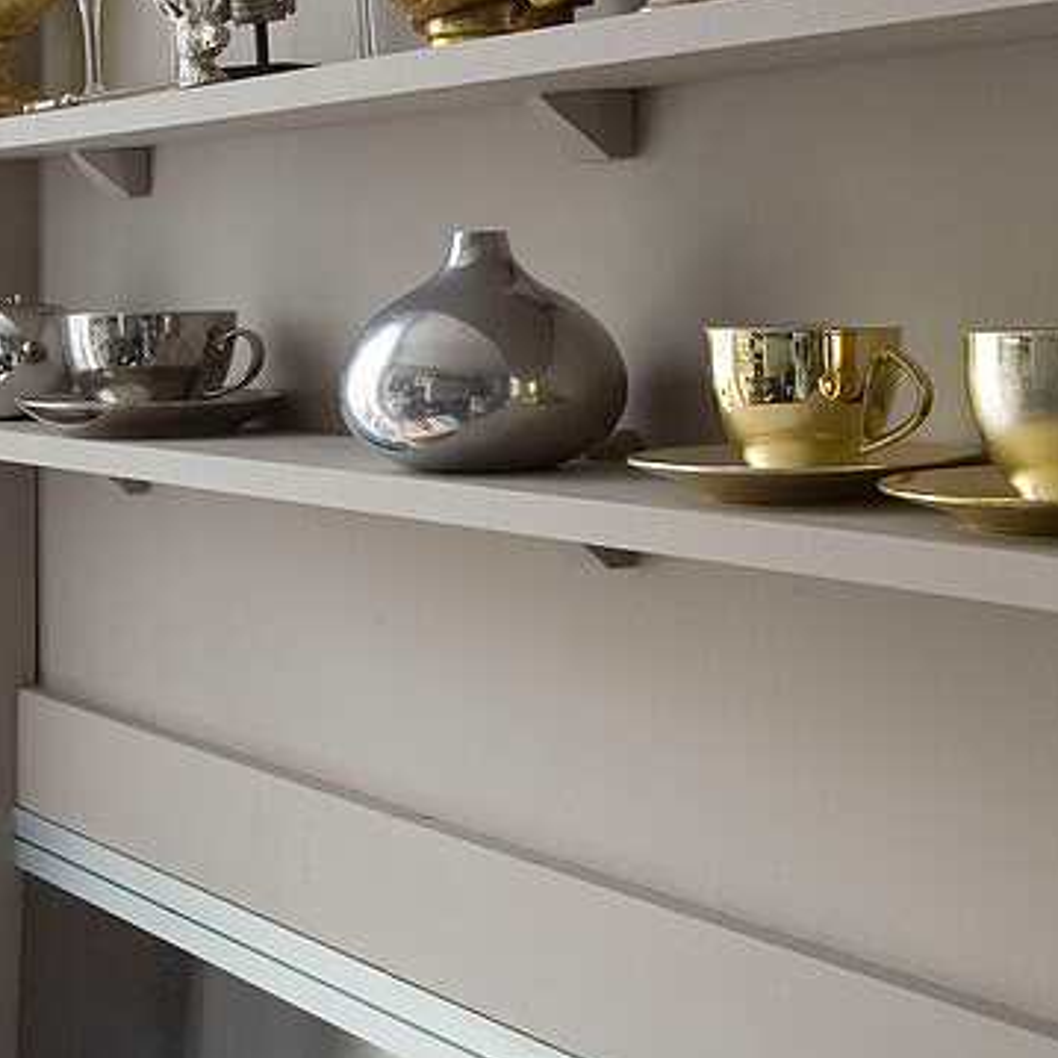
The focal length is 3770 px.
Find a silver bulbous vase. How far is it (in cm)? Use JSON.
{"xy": [484, 369], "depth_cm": 165.4}
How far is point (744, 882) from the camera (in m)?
1.681
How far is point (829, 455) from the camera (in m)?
1.479
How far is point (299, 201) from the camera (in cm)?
205.9
